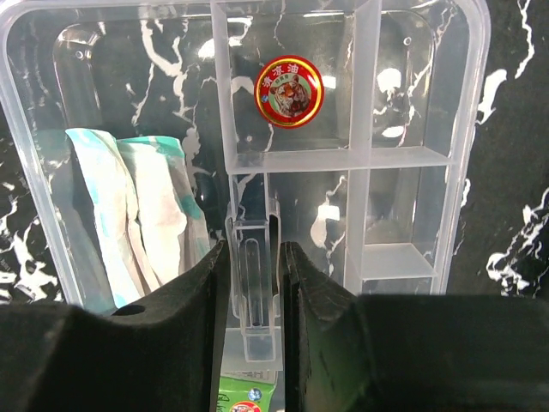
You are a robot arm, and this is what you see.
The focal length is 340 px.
- Let me know the depth of the point at (98, 221). [centimeters] Roughly is fine. Answer in a sentence.
- The distance between the lens and the point at (98, 221) is 14 centimeters.
- Find the distance between the point at (289, 135) and the camera. [centimeters] Roughly is fine. Answer in a sentence.
- The camera's distance to the point at (289, 135) comes out to 16 centimeters.
- Need depth of the point at (307, 101) from the camera. [centimeters] Roughly is fine. Answer in a sentence.
- From the lens, the point at (307, 101) is about 14 centimeters away.
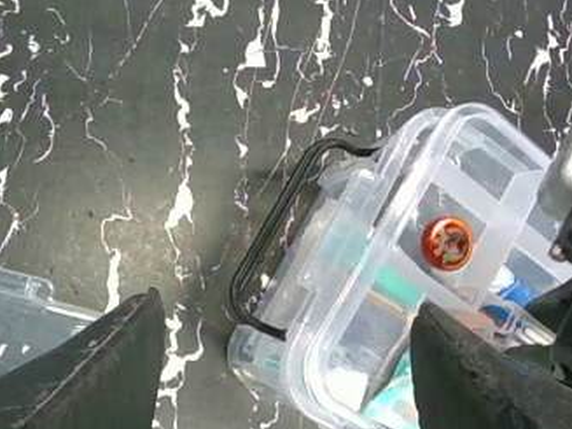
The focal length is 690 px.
- Let me know the depth of the point at (329, 128). [centimeters] Roughly is fine. Answer in a sentence.
- The distance between the lens and the point at (329, 128) is 45 centimeters.
- Find the distance between the point at (530, 225) and the camera. [centimeters] Roughly is fine. Answer in a sentence.
- The camera's distance to the point at (530, 225) comes out to 38 centimeters.
- Need depth of the point at (401, 27) from the camera. [centimeters] Roughly is fine. Answer in a sentence.
- From the lens, the point at (401, 27) is about 48 centimeters away.
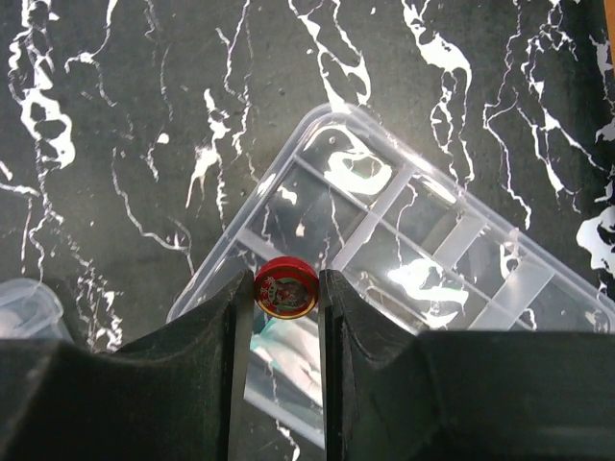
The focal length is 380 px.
- Let me know the depth of the point at (209, 265). [centimeters] Roughly is fine. Answer in a sentence.
- The distance between the lens and the point at (209, 265) is 22 centimeters.
- Find the distance between the point at (560, 125) and the camera. [centimeters] Roughly is fine. Answer in a sentence.
- The camera's distance to the point at (560, 125) comes out to 21 centimeters.
- Need depth of the point at (256, 198) from the camera. [centimeters] Roughly is fine. Answer in a sentence.
- From the lens, the point at (256, 198) is about 21 centimeters away.
